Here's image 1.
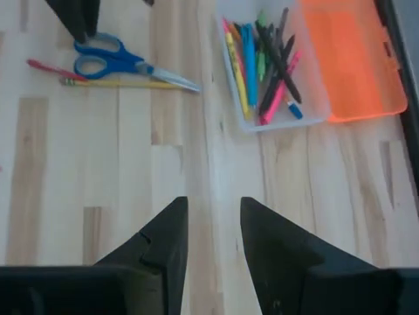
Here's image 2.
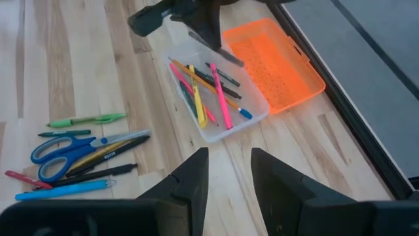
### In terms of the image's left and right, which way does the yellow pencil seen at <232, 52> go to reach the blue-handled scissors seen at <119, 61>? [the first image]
left

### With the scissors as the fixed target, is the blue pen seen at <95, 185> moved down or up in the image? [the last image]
up

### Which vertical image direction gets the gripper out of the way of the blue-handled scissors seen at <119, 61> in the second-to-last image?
down

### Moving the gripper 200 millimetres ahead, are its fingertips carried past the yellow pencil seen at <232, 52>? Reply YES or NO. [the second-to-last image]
NO

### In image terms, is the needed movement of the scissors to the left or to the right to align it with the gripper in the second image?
right

